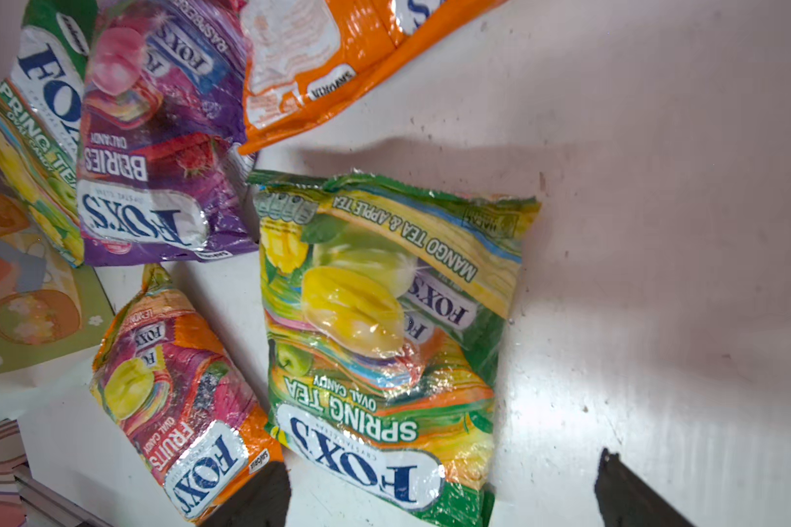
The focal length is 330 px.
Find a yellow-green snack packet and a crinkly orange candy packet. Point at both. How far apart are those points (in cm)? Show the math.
Yellow-green snack packet: at (392, 263), depth ~ 13.2 cm
Crinkly orange candy packet: at (330, 47), depth ~ 12.1 cm
Gap across the image ~ 7.6 cm
Depth gap = 13.2 - 12.1 = 1.1 cm
Distance = sqrt(gap across the image**2 + depth gap**2) = sqrt(7.6**2 + 1.1**2) = 7.7 cm
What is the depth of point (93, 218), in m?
0.19
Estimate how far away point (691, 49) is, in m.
0.11
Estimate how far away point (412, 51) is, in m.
0.12
